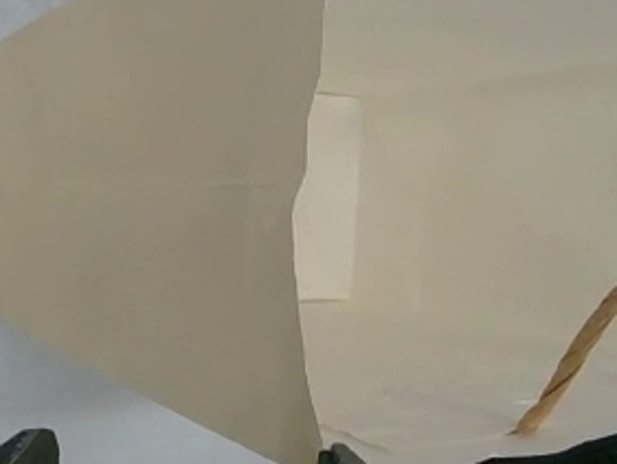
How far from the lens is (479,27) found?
30.7 centimetres

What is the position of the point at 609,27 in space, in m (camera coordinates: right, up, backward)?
(0.092, 0.062, -0.290)

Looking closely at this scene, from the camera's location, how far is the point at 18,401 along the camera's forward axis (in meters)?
0.390

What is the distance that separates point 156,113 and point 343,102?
279 mm

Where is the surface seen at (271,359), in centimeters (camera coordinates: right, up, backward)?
(-0.7, -2.5, -16.7)

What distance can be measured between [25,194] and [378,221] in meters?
0.221

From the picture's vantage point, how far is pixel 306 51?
6.15 inches

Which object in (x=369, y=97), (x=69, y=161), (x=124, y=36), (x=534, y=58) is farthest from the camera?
(x=369, y=97)

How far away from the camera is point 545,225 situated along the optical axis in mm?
370

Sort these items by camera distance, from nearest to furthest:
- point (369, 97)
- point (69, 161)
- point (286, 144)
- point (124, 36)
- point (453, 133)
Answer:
point (286, 144)
point (124, 36)
point (69, 161)
point (453, 133)
point (369, 97)

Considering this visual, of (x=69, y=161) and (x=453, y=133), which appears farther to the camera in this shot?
(x=453, y=133)

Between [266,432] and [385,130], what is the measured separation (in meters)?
0.318

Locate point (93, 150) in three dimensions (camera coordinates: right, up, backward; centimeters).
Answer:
(-6.0, 2.2, -24.1)

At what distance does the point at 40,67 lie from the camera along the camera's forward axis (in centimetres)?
28.1

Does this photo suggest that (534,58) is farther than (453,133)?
No

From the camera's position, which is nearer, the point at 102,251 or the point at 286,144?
the point at 286,144

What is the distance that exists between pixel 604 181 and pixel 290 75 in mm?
219

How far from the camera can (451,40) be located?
1.080ft

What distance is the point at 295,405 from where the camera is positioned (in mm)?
161

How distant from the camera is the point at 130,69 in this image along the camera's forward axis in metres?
0.220

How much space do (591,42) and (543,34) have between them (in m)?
0.017

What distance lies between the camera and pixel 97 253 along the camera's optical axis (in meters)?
0.239
